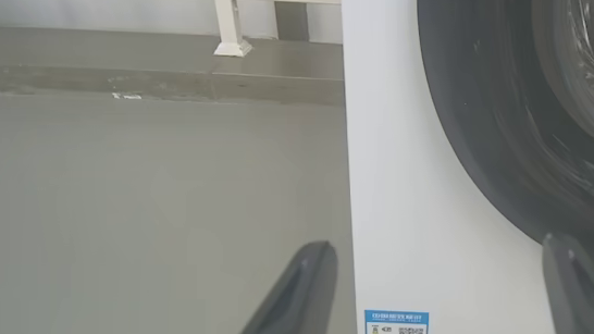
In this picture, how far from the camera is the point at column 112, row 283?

Approximately 80.3 cm.

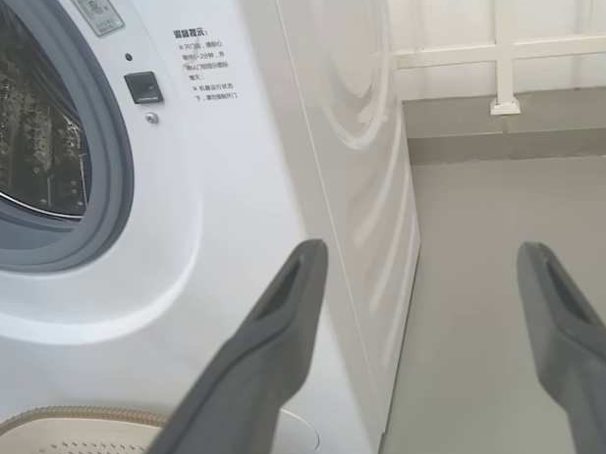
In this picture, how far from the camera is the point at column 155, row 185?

Approximately 40.1 cm.

